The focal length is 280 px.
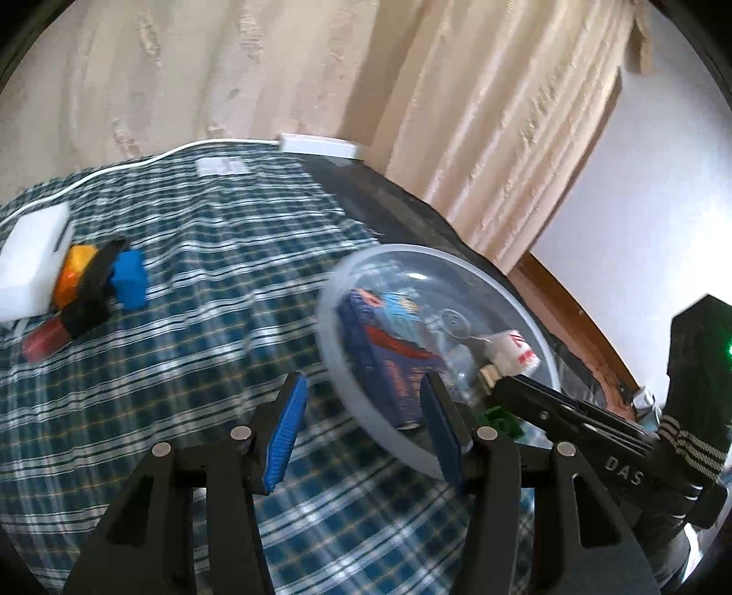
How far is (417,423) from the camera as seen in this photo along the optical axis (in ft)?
0.480

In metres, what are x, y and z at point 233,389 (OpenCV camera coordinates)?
(-0.080, 0.052, 0.157)

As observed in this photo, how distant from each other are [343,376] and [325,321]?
40 mm

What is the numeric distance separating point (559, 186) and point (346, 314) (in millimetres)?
1381

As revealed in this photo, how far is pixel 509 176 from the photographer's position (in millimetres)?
795

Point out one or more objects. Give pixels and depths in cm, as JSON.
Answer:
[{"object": "checked cloth", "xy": [206, 321], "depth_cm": 18.1}]

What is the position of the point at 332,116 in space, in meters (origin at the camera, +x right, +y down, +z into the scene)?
(-0.058, -0.386, 0.478)

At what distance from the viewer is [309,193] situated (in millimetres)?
362

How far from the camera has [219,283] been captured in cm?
21.0

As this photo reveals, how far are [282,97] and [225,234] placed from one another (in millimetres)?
330

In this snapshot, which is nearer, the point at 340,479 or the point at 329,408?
the point at 340,479

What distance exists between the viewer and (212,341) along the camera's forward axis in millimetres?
173

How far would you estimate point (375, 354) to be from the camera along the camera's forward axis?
168 millimetres

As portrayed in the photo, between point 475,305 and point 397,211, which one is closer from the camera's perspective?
point 475,305

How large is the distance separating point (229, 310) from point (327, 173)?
32.3 cm

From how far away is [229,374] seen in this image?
0.163 meters

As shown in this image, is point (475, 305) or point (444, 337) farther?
point (475, 305)

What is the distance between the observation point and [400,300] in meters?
0.216
